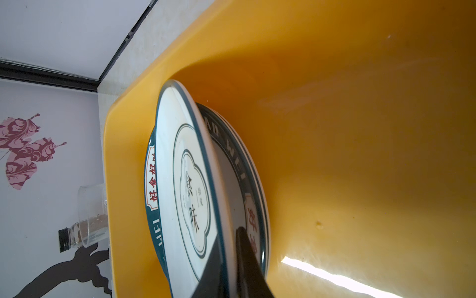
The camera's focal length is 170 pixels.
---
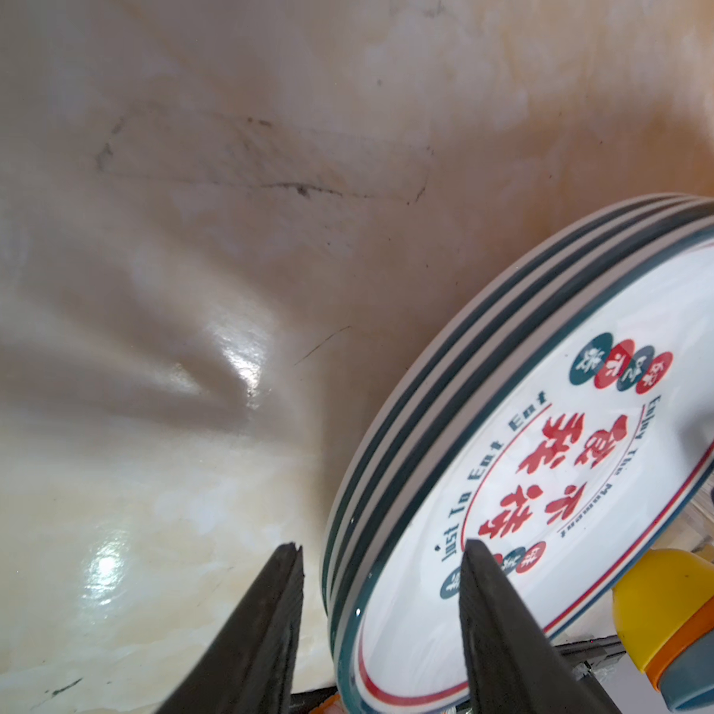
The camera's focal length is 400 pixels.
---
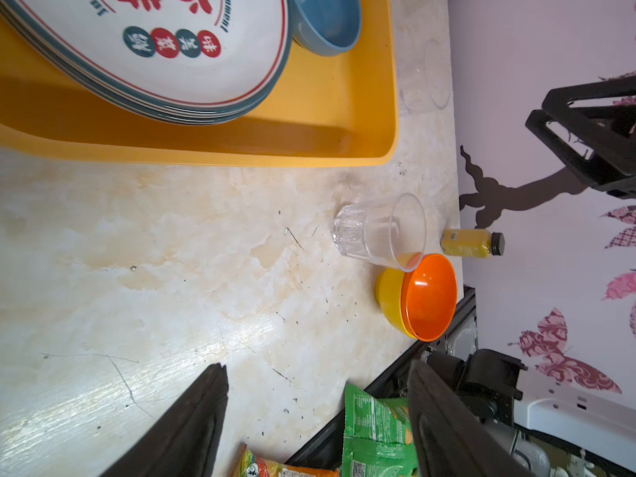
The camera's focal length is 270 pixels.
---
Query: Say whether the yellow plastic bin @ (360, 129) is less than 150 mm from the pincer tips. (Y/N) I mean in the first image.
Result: Y
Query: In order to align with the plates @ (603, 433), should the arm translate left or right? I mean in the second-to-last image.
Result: right
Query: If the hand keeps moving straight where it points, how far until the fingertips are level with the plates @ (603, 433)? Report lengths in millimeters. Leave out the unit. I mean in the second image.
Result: 67
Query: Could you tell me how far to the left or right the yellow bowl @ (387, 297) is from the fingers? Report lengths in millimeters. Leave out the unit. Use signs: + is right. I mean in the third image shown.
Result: +105
